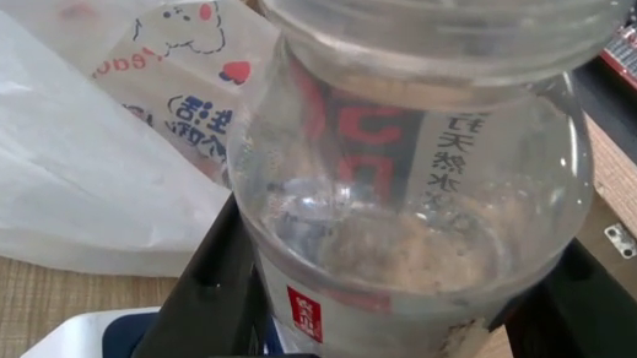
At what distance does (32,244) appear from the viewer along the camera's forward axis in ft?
0.670

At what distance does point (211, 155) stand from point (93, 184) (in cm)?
18.3

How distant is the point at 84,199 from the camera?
0.191 m

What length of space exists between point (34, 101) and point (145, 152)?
0.151 feet

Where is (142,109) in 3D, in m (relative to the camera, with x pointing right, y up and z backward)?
(-0.136, 0.054, -0.320)

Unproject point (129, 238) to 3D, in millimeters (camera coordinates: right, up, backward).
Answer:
(-95, -30, -206)

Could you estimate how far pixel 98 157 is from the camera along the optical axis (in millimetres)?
183

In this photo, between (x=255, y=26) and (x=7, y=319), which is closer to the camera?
(x=7, y=319)

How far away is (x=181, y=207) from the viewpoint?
21.0 cm

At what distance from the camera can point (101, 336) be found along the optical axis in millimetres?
170

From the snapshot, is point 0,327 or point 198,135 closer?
point 0,327

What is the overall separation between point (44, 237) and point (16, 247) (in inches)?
0.74

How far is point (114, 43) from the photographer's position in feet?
0.874

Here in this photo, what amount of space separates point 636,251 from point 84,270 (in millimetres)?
329

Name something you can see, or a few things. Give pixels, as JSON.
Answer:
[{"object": "bottle", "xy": [420, 196]}]

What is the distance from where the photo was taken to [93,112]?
175 mm

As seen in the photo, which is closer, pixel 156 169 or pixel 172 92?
pixel 156 169

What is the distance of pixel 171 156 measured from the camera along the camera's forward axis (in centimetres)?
20.2
